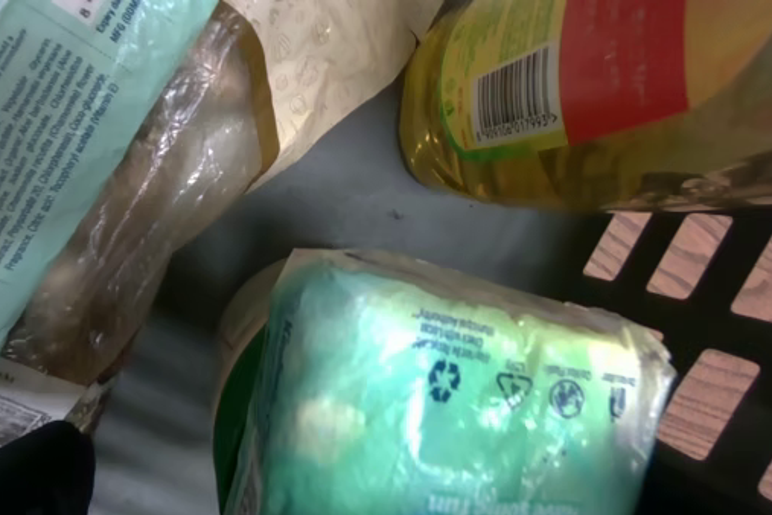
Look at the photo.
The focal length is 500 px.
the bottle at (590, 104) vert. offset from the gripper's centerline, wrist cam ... 2.4 inches up
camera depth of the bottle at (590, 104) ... 3.4 inches
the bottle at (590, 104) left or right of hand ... right
